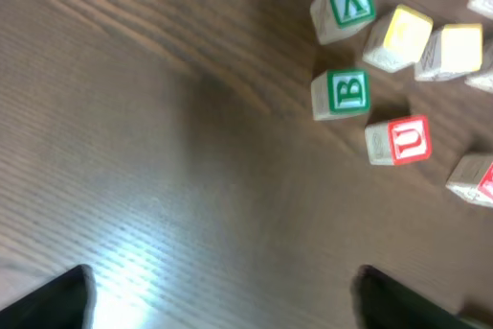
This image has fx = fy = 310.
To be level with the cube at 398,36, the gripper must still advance 17 cm.
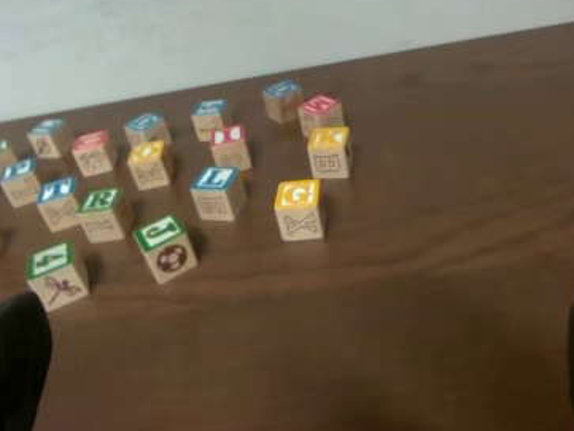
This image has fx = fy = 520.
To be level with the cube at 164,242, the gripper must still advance 21 cm.
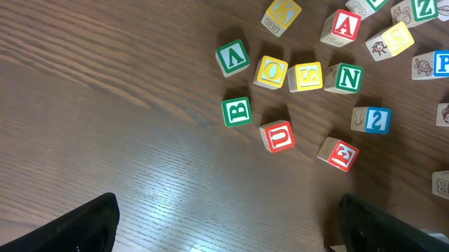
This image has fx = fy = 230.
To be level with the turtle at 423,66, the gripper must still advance 21 cm.
